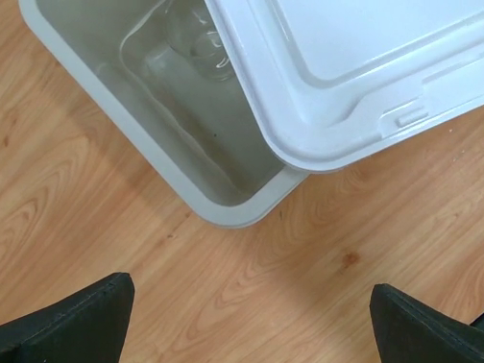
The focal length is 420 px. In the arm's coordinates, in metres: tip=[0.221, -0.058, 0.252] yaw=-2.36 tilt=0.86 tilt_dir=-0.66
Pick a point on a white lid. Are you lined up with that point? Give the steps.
White lid: pixel (361, 70)
Spot straight below the gripper: (291, 247)
Offset right in the picture ≈ 0.045 m
Offset up in the picture ≈ 0.102 m
Picture right, in the arm's axes = (cos(yaw), sin(yaw)) = (cos(-2.36), sin(-2.36)) = (-0.710, -0.704)
Picture up, in the arm's axes = (-sin(yaw), cos(yaw)) = (0.704, -0.710)
Move = offset right × picture right + offset up × picture up = 0.045 × (-0.710, -0.704) + 0.102 × (0.704, -0.710) = (0.040, -0.104) m
Target = tip + move = (0.221, -0.058) + (0.040, -0.104) = (0.261, -0.162) m
Length of the move = √(0.040² + (-0.104)²) = 0.111 m
Lined up (within 0.02 m)? 0.111 ≥ 0.02, so no
